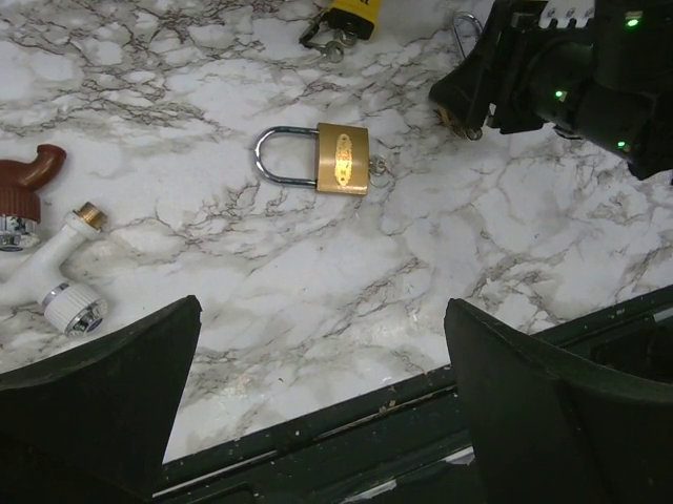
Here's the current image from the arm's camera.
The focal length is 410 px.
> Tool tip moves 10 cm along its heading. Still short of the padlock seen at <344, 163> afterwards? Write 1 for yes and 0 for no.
1
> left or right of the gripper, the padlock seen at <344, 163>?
right
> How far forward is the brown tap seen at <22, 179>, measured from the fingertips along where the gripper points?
approx. 16.6 cm
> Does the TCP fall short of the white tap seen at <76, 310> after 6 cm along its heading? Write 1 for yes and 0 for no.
1
